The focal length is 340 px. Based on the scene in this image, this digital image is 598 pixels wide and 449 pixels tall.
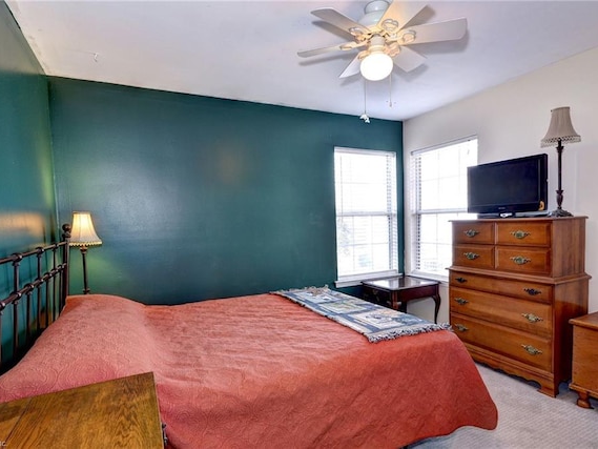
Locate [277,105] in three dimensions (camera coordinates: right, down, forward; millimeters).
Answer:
(-226, -1294, 3674)

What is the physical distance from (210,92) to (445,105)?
254 cm

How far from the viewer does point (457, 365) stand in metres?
1.85

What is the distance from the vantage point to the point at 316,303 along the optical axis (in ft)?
8.67

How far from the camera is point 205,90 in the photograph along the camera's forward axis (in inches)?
127

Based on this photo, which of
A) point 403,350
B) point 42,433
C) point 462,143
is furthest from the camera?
point 462,143

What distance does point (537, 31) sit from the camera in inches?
87.8

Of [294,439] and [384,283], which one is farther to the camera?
[384,283]

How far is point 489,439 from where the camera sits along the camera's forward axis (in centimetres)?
206

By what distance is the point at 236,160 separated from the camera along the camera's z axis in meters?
3.49

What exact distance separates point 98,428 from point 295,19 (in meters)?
2.21

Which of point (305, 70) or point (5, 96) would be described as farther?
point (305, 70)

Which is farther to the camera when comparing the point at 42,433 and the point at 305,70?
the point at 305,70

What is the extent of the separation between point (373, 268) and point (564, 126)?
2.43 meters

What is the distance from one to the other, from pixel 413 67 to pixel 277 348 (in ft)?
6.59

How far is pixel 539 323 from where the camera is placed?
253 cm

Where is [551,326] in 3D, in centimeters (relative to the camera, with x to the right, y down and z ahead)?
(188, 76, 246)

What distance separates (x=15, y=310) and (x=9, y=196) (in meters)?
0.64

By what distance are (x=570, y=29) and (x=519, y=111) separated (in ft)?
2.94

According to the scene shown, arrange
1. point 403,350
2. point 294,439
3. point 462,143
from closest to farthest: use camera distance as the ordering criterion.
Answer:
point 294,439 < point 403,350 < point 462,143

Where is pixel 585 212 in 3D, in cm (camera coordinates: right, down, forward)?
(230, -9, 264)

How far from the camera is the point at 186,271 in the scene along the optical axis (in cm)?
328

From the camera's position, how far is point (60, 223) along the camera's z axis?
2873 millimetres
